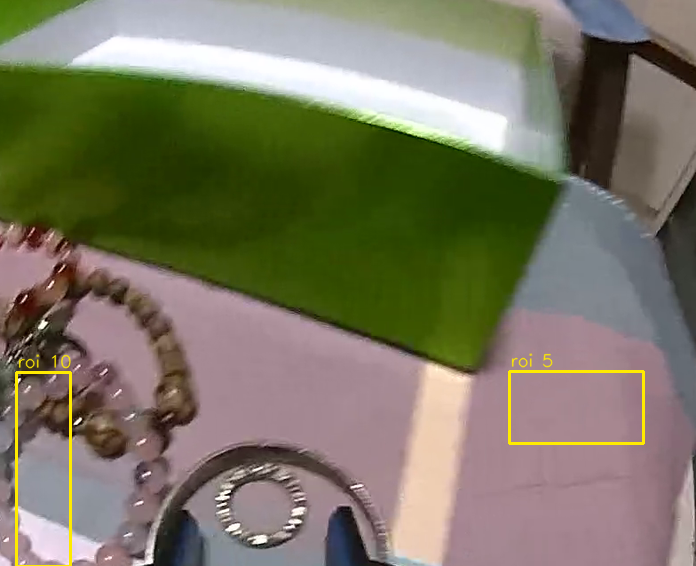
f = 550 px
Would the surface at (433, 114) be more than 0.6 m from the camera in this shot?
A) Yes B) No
B
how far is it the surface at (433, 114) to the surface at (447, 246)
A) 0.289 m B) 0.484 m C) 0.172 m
C
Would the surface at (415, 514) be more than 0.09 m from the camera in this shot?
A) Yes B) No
A
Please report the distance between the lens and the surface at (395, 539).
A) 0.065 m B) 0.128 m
B
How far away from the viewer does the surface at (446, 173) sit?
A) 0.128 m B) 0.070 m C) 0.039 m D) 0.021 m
A
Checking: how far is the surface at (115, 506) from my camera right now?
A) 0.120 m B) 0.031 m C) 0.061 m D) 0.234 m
A
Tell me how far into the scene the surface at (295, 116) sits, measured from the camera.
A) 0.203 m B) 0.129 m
B
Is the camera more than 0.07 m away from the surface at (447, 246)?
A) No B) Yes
B
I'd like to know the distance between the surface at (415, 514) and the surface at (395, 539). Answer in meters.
0.009 m
